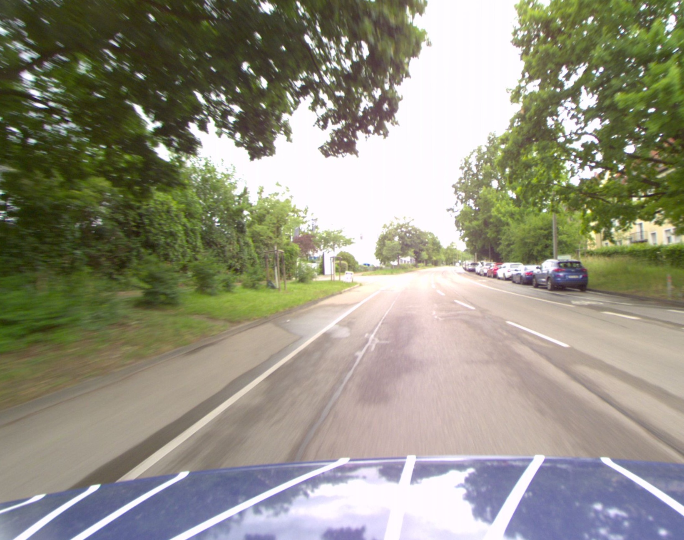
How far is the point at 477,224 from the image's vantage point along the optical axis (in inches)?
1914

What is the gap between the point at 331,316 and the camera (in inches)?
505

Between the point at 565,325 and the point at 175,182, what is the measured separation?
1144 centimetres

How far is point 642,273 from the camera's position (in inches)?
779

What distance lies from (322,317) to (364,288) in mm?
13139

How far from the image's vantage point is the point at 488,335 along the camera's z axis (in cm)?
829

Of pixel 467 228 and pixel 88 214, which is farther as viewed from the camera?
pixel 467 228

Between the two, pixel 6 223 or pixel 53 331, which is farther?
pixel 6 223

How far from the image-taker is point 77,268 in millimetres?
14596

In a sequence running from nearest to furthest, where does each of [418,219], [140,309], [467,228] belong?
[140,309]
[467,228]
[418,219]

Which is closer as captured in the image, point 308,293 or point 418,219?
point 308,293

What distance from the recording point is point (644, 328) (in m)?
8.14

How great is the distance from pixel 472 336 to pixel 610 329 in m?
3.50

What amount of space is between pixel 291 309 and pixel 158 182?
18.1 feet

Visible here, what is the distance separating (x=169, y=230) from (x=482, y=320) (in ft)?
45.4

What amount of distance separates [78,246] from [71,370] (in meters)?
10.5

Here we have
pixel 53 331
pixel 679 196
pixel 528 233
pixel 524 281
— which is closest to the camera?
pixel 53 331

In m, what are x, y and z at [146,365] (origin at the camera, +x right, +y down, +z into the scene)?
(-3.06, 1.55, 6.93)

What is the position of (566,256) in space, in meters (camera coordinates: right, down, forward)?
(20.99, -1.29, 31.86)

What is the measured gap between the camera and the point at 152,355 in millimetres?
7344

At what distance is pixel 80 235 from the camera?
14748mm

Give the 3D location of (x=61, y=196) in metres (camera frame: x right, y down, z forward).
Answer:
(-8.71, -2.36, 14.15)

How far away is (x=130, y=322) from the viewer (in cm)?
919
